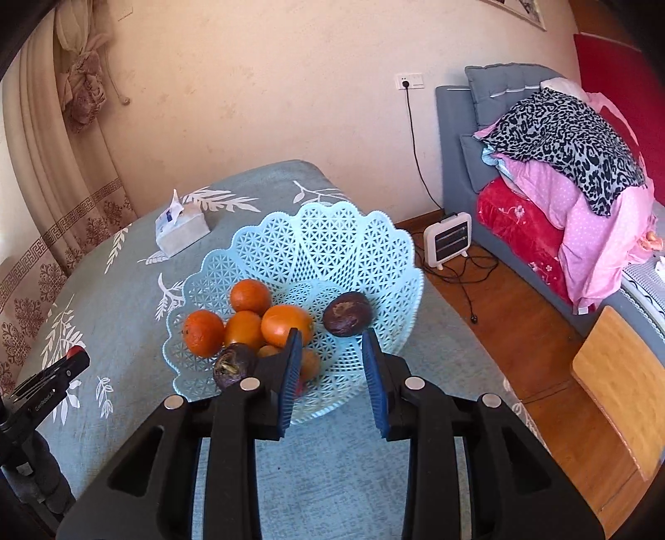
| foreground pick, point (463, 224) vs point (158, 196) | point (158, 196) |
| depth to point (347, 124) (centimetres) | 110.1 |
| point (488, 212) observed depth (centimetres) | 111.2 |
